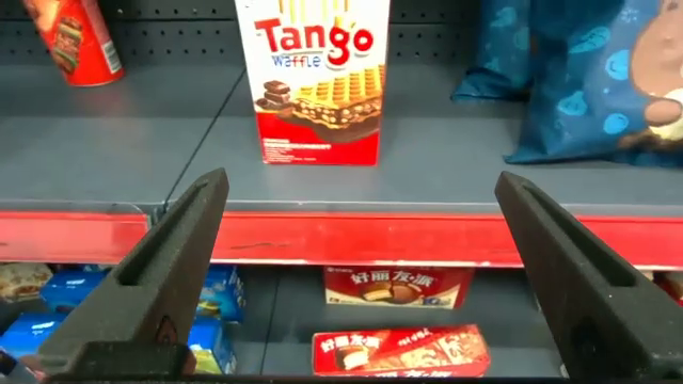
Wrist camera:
Where along the depth axis is the spot at pixel x=372, y=158, counting from the camera?
A: 60.4 cm
B: 13.8 cm
C: 28.9 cm
C
I want to know how far the spot at pixel x=479, y=46 is from the camera.
A: 81.0 cm
B: 37.3 cm
B
For this image, determine the depth of the spot at pixel x=28, y=248.
A: 27.3 cm
B: 38.7 cm
C: 55.0 cm
D: 19.2 cm
A
Depth to the spot at pixel x=350, y=112, please.
A: 26.4 cm
B: 12.9 cm
A
What's the camera depth reading for the spot at pixel x=32, y=273?
A: 59.0 cm
B: 36.0 cm
A
